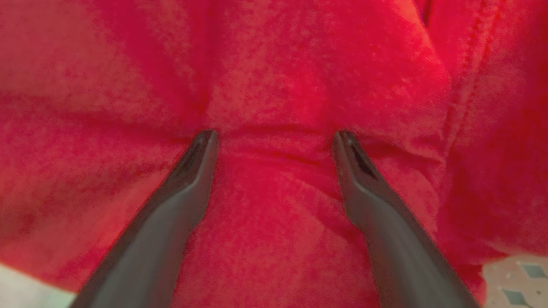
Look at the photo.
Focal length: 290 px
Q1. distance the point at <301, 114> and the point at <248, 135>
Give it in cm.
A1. 2 cm

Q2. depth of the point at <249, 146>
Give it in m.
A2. 0.11 m

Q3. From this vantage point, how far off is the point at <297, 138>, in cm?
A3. 11 cm

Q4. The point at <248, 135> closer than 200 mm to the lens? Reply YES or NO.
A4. YES

